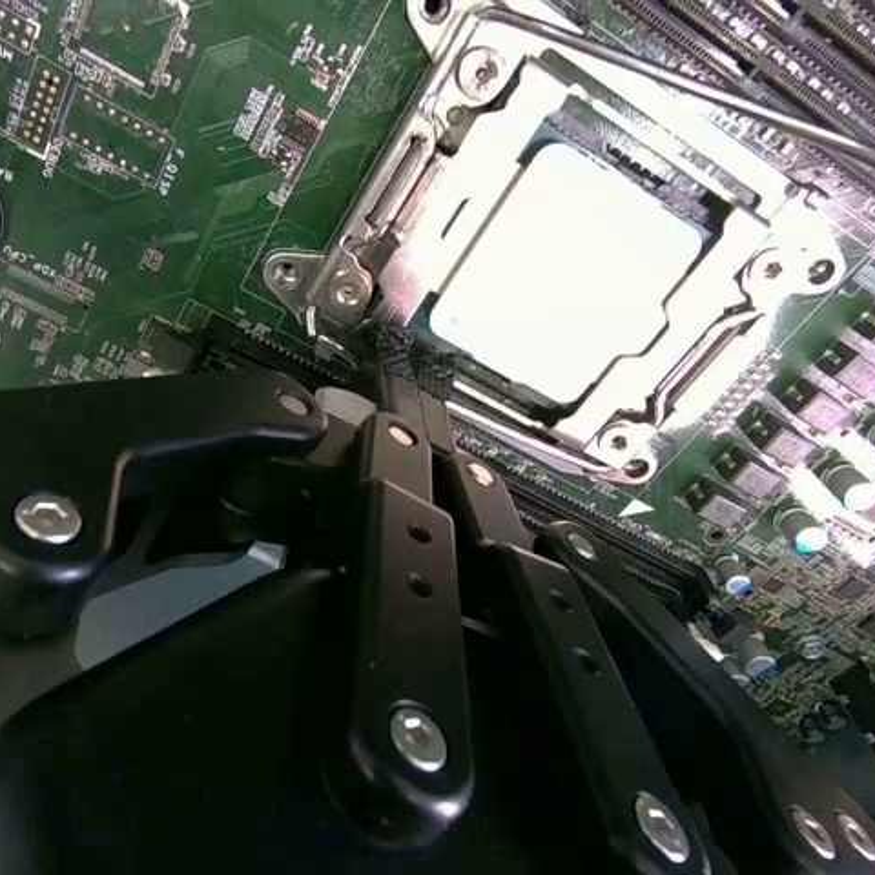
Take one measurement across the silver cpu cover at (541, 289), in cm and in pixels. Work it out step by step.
Physical size ≈ 7.3 cm
Opposite edges: (470, 418), (655, 85)
Size in pixels = sqrt((655 - 470)^2 + (418 - 85)^2) = 381 px
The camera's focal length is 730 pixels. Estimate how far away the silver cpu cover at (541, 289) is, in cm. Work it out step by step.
Distance = focal length * physical size / size in pixels = 730 * 7.3 / 381 = 14.0 cm
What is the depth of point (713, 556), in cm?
18.5
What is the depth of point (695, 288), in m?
0.14
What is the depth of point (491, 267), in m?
0.14
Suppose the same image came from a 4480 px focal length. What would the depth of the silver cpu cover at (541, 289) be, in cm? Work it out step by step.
Distance = focal length * physical size / size in pixels = 4480 * 7.3 / 381 = 85.8 cm
